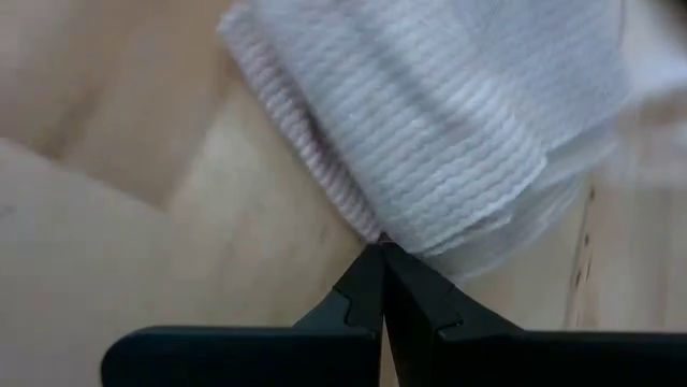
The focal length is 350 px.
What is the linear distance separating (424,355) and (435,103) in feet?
0.204

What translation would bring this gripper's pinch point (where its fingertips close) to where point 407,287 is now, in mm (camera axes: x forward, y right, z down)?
(-35, 3, 0)

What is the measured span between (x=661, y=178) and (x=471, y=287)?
0.193 m

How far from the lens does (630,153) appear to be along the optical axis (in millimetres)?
213

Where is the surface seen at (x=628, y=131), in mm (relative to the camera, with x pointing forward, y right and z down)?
(216, 178, -41)

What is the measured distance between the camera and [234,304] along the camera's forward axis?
9.3cm

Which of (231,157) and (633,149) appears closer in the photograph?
(231,157)

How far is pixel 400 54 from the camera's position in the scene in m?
0.092

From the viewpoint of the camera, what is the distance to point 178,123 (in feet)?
0.301

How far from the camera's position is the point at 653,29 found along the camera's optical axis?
0.256 m

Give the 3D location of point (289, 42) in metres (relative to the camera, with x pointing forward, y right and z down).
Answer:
(0.094, -0.015, -0.042)

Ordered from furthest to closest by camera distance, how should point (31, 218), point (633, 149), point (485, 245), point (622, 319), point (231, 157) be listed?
point (633, 149) > point (622, 319) > point (485, 245) > point (231, 157) > point (31, 218)

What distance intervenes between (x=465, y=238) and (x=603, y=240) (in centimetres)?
13.3

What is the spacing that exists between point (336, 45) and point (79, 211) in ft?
0.245

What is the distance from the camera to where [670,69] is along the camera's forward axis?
26.1 cm

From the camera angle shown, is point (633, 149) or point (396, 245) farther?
point (633, 149)

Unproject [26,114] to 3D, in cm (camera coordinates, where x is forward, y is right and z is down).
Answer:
(7.7, -7.1, -1.8)

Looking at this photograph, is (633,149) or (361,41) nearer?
(361,41)

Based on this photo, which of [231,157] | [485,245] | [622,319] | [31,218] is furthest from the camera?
[622,319]

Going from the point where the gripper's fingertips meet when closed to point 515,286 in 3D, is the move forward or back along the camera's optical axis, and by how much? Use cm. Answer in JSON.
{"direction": "forward", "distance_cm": 3.7}

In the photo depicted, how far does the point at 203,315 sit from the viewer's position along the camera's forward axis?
8.9 cm

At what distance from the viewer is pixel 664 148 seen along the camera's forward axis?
23.8 cm

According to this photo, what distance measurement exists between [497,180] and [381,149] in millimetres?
33

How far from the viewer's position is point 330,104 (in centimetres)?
9.7

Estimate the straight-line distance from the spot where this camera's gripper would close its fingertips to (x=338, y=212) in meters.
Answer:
0.019

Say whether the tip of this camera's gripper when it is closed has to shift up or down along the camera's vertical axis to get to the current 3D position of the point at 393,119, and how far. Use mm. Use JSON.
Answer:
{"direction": "up", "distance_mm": 40}

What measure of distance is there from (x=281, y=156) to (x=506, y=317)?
0.112 metres
